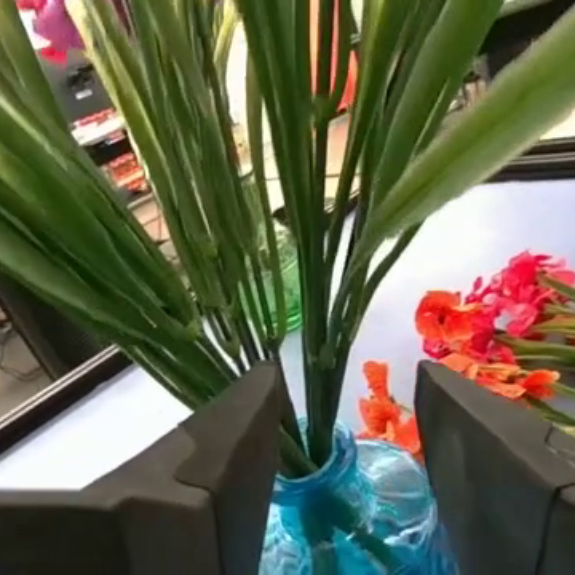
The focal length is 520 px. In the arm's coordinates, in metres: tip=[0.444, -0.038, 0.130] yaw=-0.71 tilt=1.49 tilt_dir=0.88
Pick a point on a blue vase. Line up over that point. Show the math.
Blue vase: at (352, 513)
Spot straight below the gripper: (401, 550)
Gap right in the picture ≈ -0.010 m
Gap up in the picture ≈ 0.007 m
Picture right, in the arm's axes = (cos(yaw), sin(yaw)) = (cos(-0.71), sin(-0.71)) = (0.758, -0.652)
Picture up, in the arm's axes = (-sin(yaw), cos(yaw)) = (0.652, 0.758)
Move = gap right · picture right + gap up · picture up = -0.010 · (0.758, -0.652) + 0.007 · (0.652, 0.758) = (-0.003, 0.012) m
New position = tip + move = (0.444, -0.038) + (-0.003, 0.012) = (0.441, -0.026) m
Length of the move = √((-0.003)² + 0.012²) = 0.012 m
Lined up before the move (within 0.02 m)? 0.012 < 0.02, so yes
